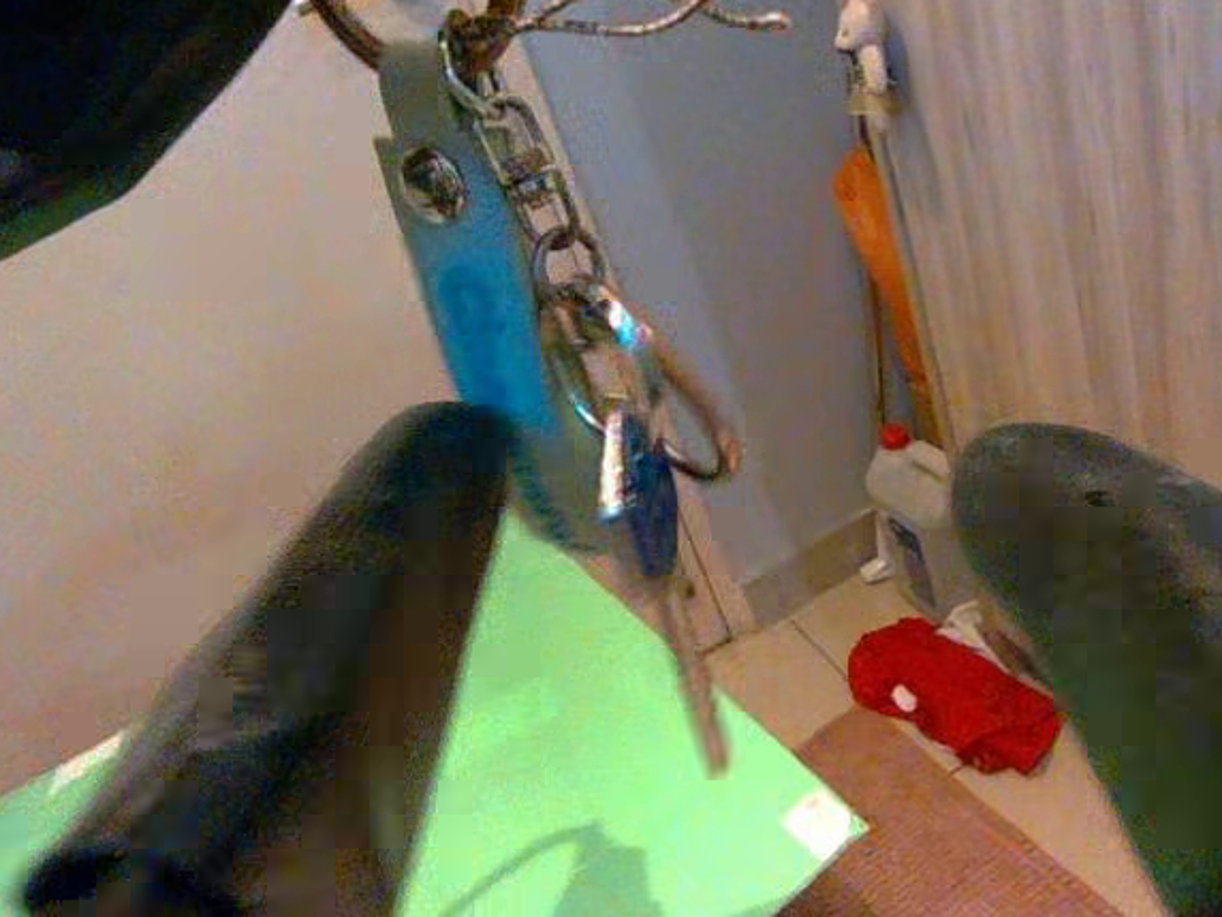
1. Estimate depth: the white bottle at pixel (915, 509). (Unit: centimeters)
106.1
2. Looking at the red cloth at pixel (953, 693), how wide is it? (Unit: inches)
4.9
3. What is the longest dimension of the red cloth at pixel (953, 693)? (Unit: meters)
0.266
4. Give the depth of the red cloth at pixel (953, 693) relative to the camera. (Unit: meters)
1.009
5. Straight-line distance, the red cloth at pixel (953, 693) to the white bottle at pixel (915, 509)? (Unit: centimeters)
21.8
